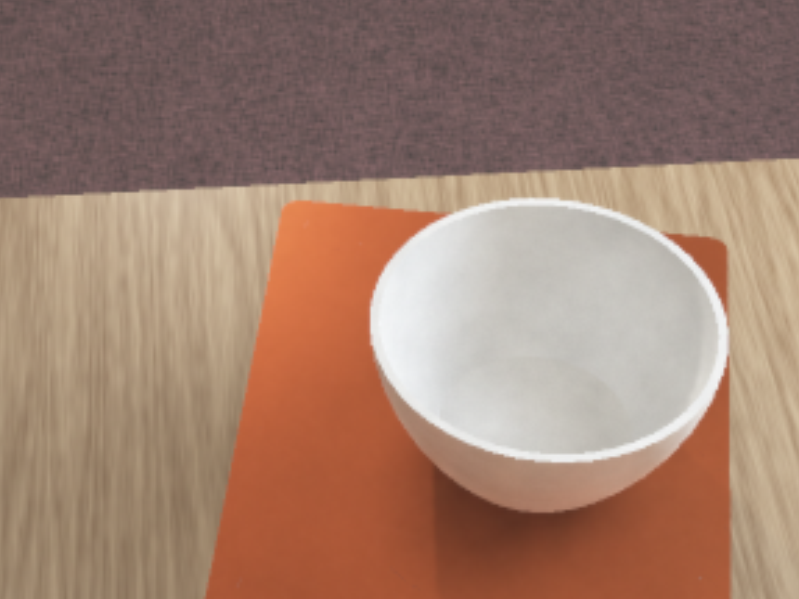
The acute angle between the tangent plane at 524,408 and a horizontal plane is 0°.
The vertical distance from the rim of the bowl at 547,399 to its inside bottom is 6.4 centimetres.
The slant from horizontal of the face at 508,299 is 63°.
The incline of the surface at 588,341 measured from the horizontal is 58°.
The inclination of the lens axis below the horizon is 47°.
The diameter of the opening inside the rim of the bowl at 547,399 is 13.1 centimetres.
